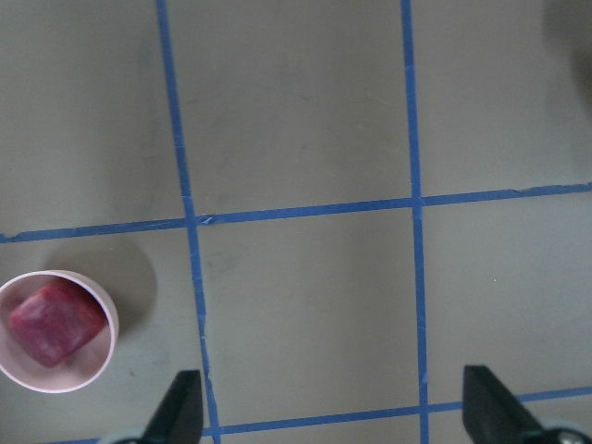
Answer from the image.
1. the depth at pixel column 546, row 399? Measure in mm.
489 mm
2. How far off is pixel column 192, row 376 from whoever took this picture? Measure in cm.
13.9 cm
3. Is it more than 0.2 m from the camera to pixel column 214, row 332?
yep
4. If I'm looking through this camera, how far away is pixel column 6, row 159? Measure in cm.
41.5 cm
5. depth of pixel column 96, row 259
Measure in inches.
17.2 in
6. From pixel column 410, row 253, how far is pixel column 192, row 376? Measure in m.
0.349 m
